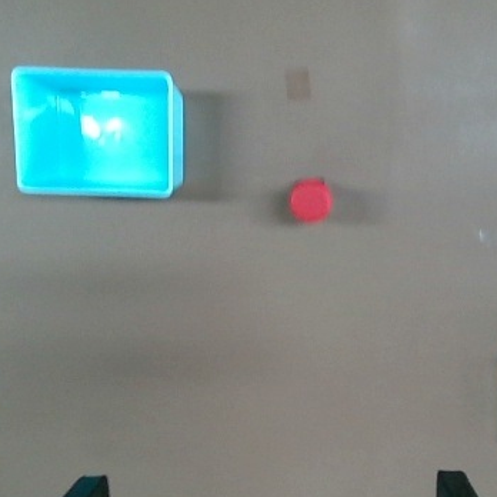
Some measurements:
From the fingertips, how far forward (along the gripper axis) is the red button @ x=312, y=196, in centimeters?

Approx. 35 cm

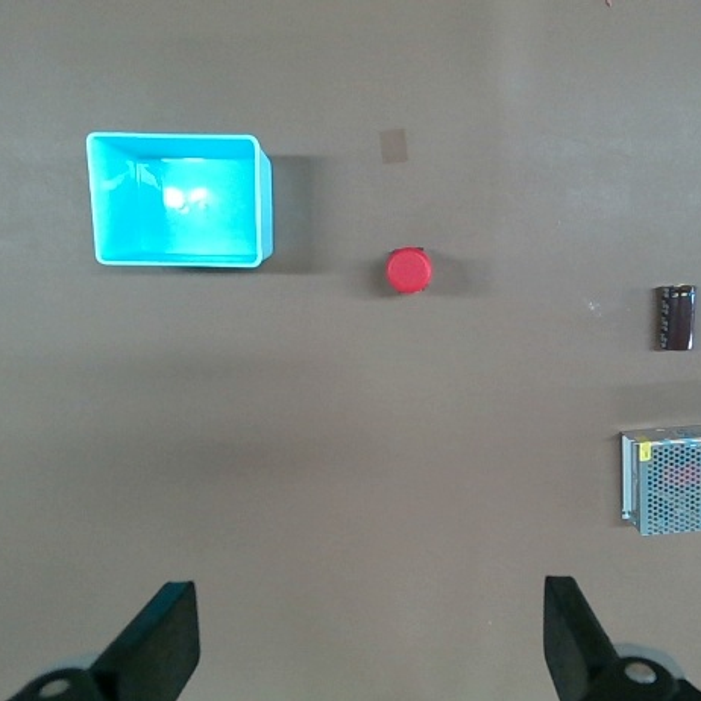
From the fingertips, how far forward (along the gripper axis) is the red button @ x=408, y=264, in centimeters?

Approx. 35 cm

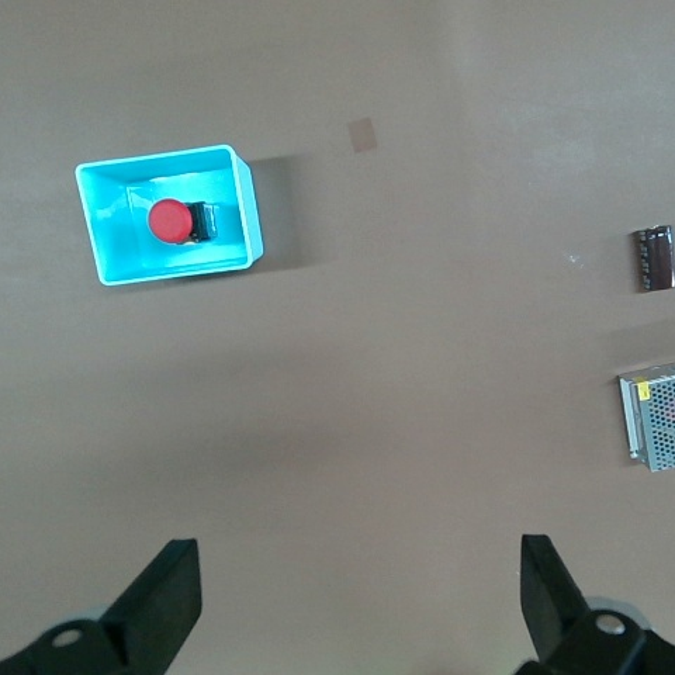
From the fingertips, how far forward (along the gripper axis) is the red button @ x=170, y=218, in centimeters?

Approx. 33 cm

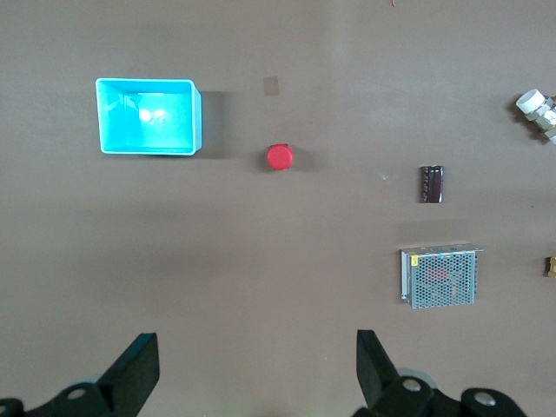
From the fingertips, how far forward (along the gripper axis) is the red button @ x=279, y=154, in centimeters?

Approx. 35 cm

